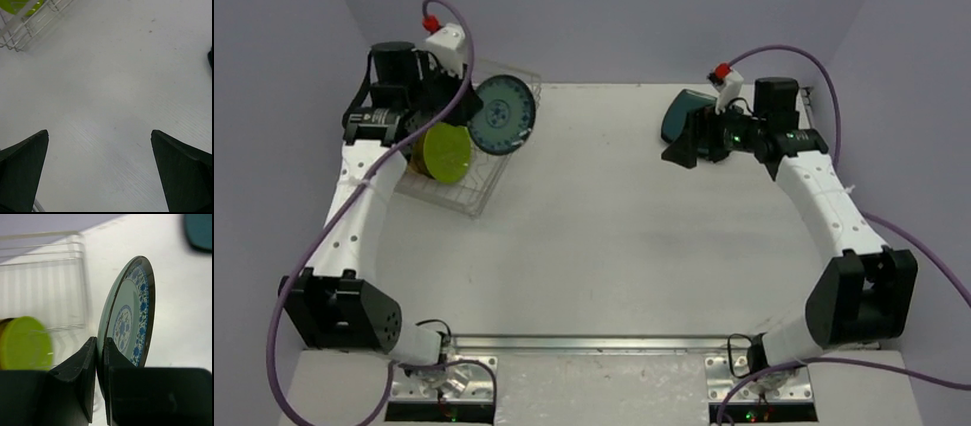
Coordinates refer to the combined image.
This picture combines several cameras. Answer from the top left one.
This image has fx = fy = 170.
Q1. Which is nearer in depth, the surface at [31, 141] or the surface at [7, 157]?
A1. the surface at [7, 157]

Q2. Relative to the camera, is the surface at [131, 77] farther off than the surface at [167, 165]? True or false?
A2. true

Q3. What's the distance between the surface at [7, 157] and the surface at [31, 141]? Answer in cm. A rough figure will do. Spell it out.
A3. three centimetres

